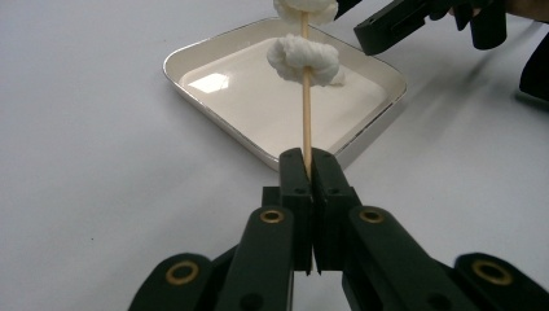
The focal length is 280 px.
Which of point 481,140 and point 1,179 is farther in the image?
point 481,140

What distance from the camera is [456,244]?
0.503 feet

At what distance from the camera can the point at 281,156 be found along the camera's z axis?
10.3 centimetres

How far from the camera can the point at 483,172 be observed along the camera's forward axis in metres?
0.190

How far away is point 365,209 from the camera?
72mm

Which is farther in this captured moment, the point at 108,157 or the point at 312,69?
the point at 108,157

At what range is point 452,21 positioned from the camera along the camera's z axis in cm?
36.4

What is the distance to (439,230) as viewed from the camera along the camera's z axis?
0.158m

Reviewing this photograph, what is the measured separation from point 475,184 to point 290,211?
168 millimetres

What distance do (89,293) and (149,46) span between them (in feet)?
0.694

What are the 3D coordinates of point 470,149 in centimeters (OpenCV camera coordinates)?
(14.4, -0.4, 20.5)

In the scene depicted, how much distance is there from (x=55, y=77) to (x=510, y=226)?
0.327 meters

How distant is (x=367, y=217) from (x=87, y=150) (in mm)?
171

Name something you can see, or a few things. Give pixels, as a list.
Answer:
- thin wooden skewer [306, 122]

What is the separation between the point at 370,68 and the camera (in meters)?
0.245

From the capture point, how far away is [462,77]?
0.273m

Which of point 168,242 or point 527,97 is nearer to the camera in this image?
point 168,242

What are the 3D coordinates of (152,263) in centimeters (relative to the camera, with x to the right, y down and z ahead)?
(-5.8, 5.1, 13.1)
